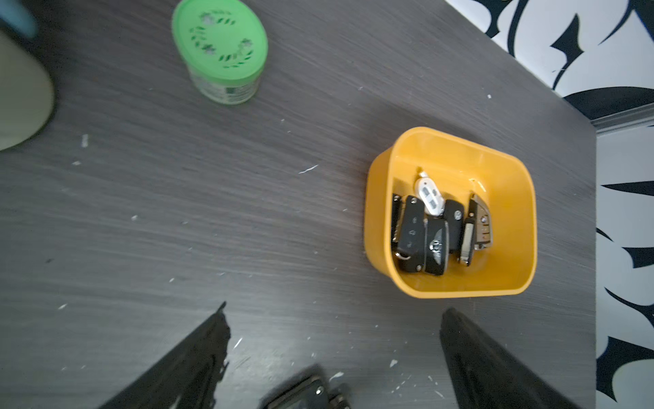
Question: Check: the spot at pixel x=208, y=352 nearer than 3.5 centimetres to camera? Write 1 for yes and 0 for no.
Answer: 0

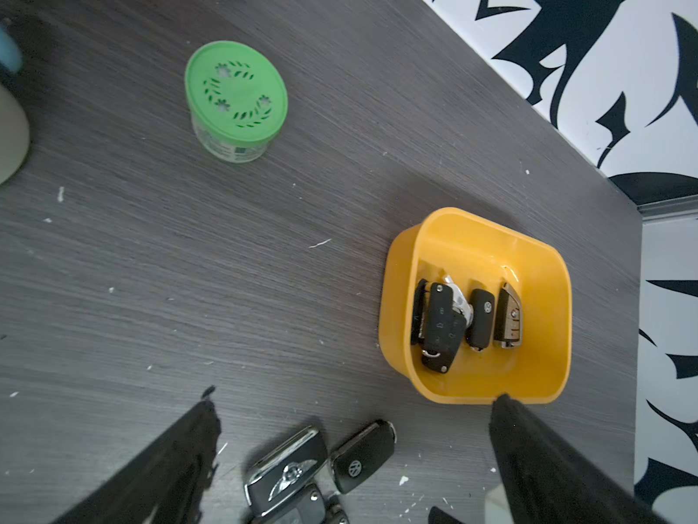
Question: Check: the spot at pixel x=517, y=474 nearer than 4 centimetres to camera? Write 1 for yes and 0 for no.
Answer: 0

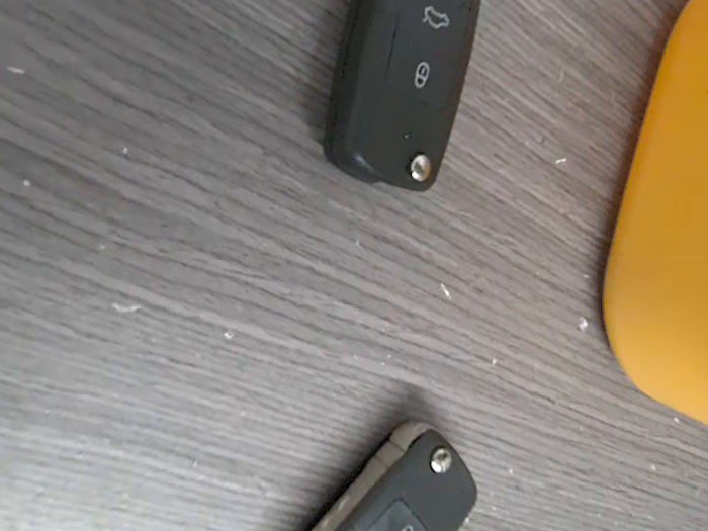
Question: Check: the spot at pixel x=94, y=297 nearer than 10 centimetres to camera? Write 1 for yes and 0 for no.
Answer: 0

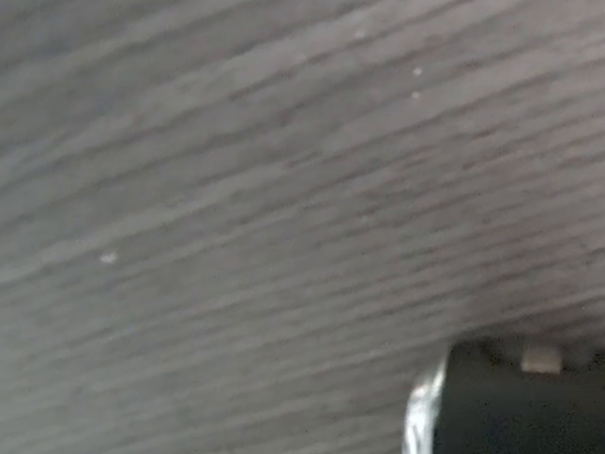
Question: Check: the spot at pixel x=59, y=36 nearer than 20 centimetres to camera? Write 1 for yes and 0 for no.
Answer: 1

